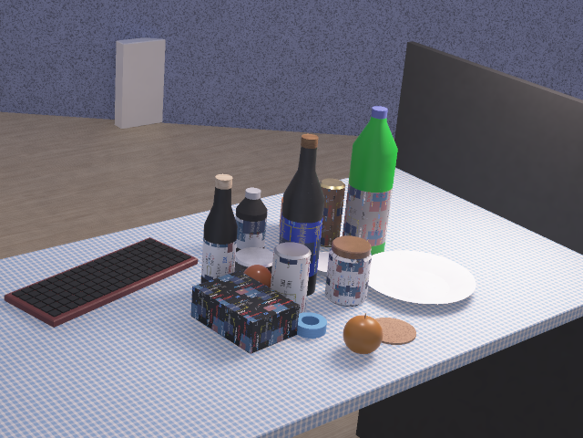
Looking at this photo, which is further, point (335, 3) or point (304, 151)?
point (335, 3)

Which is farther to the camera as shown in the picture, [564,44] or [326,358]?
[564,44]

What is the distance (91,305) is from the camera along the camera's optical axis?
1.86 meters

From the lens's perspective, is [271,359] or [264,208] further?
[264,208]

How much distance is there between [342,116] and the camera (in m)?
5.28

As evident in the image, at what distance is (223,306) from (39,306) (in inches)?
12.56

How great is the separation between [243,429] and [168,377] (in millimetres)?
177

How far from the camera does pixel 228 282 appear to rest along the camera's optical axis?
188.0 cm

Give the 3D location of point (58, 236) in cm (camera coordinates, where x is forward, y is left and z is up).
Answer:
(398.3, 86.7, -6.6)

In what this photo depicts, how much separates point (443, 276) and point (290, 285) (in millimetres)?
375

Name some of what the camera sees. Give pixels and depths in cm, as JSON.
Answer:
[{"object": "bottle", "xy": [250, 221], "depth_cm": 208.5}, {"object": "box", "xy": [244, 311], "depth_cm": 178.9}]

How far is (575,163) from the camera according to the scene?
7.328 ft

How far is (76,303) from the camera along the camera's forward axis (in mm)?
1856

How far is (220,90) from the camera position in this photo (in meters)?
5.20

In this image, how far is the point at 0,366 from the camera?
5.523 feet

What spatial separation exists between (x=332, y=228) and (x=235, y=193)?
92.98 inches

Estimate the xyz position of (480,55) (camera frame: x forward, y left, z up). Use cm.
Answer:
(518.5, -91.7, 79.3)

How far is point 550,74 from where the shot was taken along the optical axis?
5.24 m
